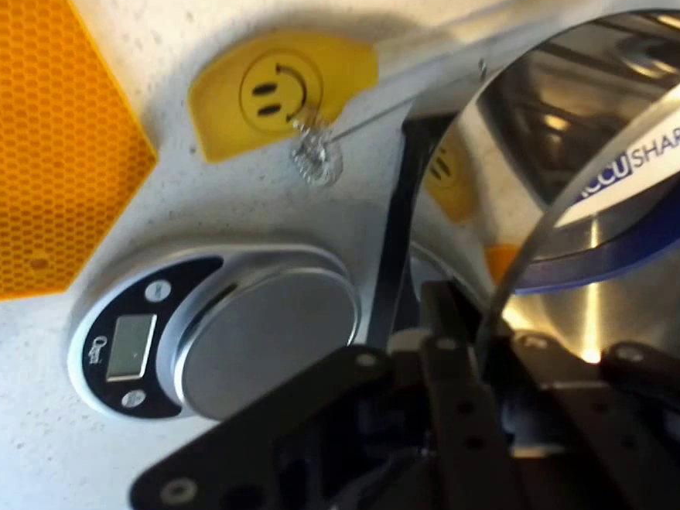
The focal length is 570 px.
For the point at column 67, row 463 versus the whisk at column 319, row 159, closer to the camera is the whisk at column 319, row 159.
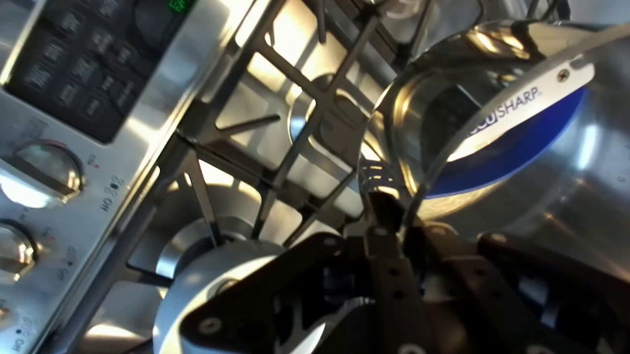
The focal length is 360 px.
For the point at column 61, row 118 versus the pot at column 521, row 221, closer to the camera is the pot at column 521, row 221.
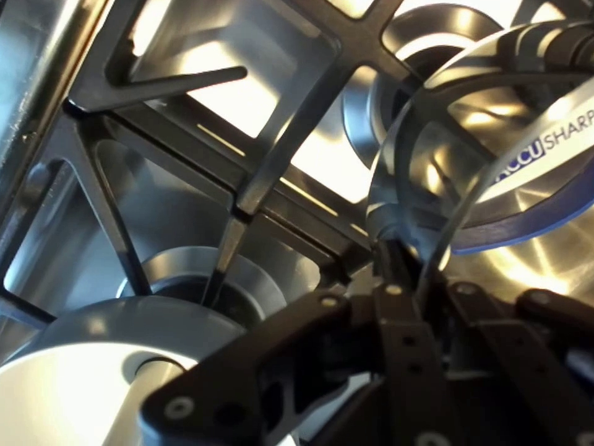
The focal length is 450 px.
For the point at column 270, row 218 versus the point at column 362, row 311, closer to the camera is the point at column 362, row 311.
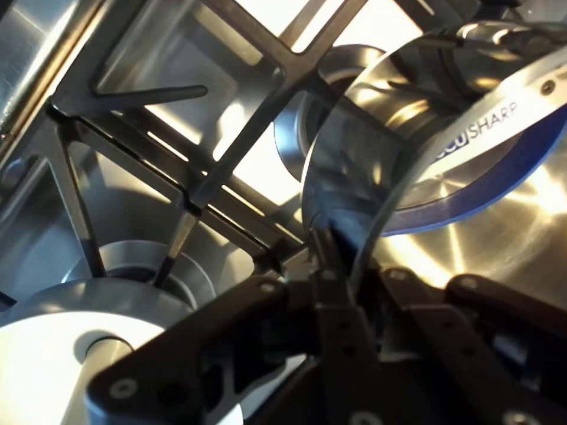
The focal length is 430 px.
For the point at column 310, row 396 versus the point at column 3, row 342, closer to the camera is the point at column 310, row 396.
